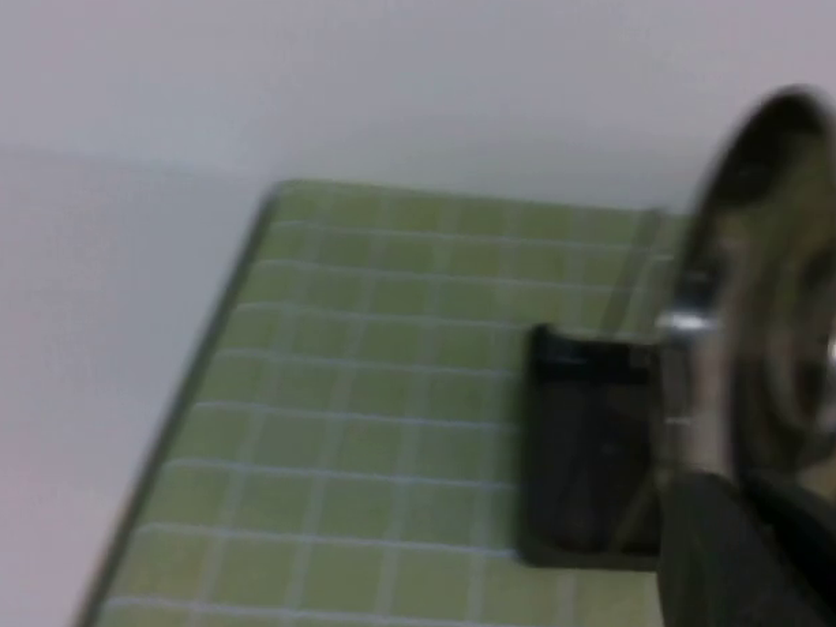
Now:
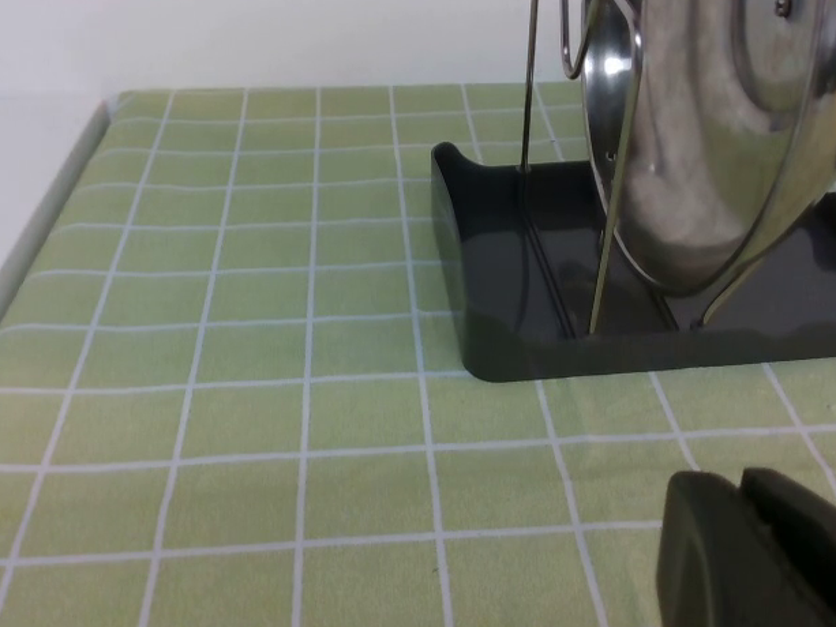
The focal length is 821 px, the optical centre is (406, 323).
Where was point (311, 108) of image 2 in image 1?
[441, 222]
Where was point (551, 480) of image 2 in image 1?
out of view
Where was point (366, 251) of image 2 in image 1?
[460, 409]
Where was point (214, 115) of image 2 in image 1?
[353, 223]
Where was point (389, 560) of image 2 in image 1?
out of view
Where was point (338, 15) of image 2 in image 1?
[469, 148]
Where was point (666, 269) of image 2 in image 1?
hidden
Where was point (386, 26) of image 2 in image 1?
[511, 159]
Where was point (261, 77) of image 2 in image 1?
[397, 184]
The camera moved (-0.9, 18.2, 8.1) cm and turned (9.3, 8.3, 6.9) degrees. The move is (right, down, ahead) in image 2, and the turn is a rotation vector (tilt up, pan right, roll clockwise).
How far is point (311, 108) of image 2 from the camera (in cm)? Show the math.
Same point in image 1: (441, 222)
Lens distortion: small
Without the rotation = (441, 222) rotated by (-9.3, -8.3, -6.9) degrees = (318, 359)
Disparity in y = 359 - 108 = 251 px
Pixels from centre = 359 - 323 = 36 px
Depth = (focal length × move down - pixels from centre × move ahead) / disparity = (821 × 18.2 - 36 × 8.1) / 251 = (14942.2 - 291.6) / 251 = 14650.6 / 251 = 58.4 cm
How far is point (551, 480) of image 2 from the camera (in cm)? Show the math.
Same point in image 1: out of view, so can't triangulate
Depth ≈ 32.0 cm
